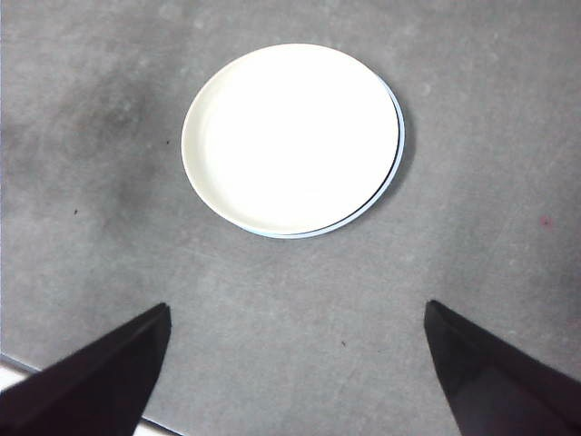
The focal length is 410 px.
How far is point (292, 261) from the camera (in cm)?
37.3
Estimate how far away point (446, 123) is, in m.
0.39
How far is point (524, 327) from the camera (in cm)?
31.4
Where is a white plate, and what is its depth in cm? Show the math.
Pixel: (290, 136)
Endpoints: (230, 221), (356, 59)
Span in pixels = √((356 − 230)² + (221 − 59)²) = 205 px
Actual span ≈ 20.3 cm
Distance = focal length × actual span / span in pixels = 410 × 20.3 / 205 = 40.6 cm
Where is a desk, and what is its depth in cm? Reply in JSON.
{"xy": [300, 301], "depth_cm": 35.7}
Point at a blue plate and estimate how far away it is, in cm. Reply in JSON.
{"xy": [398, 154], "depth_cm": 36.4}
